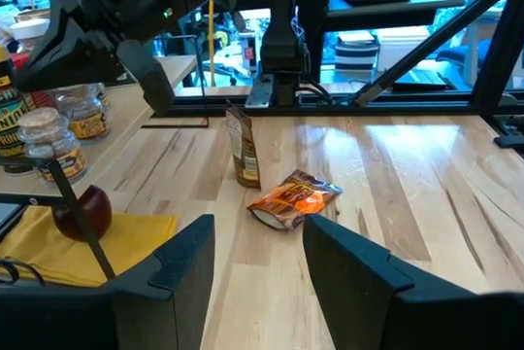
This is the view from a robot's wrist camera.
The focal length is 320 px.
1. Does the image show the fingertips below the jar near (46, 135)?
Yes.
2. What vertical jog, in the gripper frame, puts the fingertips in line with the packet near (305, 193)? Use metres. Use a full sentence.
The TCP, moving up or down in the gripper's frame to center on the packet near (305, 193), needs to go 0.116 m down.
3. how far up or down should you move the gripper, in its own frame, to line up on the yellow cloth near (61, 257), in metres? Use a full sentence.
For the arm to point straight at the yellow cloth near (61, 257), its up/down shift in the gripper's frame is 0.172 m down.
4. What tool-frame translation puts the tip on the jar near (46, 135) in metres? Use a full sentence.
Relative to the gripper's fingertips, the jar near (46, 135) is positioned 0.156 m to the left, 0.001 m up and 0.154 m forward.
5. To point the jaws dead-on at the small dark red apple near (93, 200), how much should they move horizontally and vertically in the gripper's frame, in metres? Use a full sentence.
To center the small dark red apple near (93, 200) on the tool axis, the gripper moves 0.173 m to the left and 0.103 m down.
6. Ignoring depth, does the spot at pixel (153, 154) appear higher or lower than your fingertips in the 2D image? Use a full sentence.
In the 2D image, the spot at pixel (153, 154) appears higher than the fingertips.
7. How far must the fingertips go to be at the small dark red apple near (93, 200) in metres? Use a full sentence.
The distance from the fingertips to the small dark red apple near (93, 200) is 0.327 m.
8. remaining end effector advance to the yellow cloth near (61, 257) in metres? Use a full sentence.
For the fingertips to be even with the yellow cloth near (61, 257), the arm must advance 0.238 m.
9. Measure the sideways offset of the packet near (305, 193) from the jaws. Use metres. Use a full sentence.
Relative to the jaws, the side-to-side position of the packet near (305, 193) is 0.102 m to the right.
